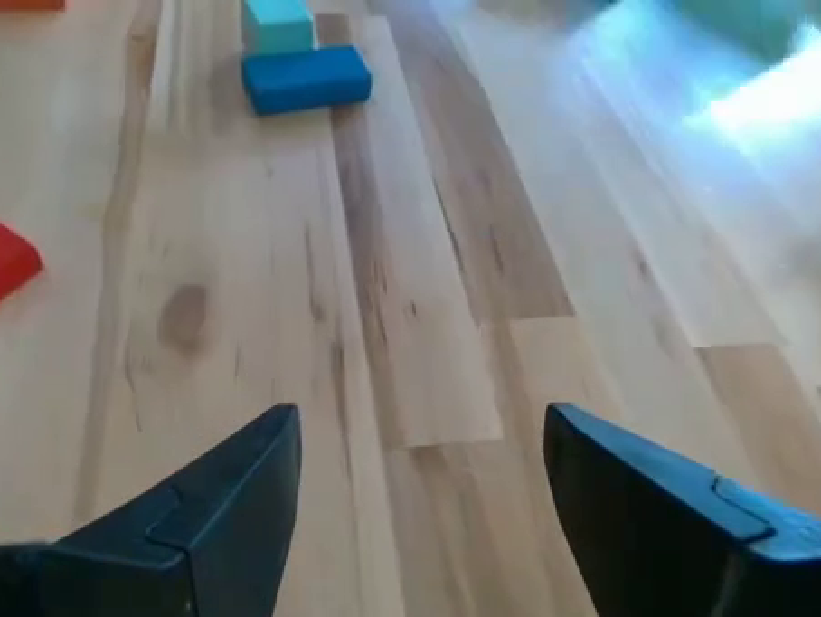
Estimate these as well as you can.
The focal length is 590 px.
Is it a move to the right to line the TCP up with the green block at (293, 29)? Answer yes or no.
no
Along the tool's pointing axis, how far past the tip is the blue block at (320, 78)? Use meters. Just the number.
0.216
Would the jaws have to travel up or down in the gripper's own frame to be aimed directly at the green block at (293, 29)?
up
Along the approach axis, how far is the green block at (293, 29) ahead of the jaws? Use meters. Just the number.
0.227
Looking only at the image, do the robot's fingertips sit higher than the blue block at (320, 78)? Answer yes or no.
no
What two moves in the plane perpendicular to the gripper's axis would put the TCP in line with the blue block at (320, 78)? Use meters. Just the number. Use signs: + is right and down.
[-0.038, -0.068]
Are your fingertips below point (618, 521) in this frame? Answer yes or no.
no
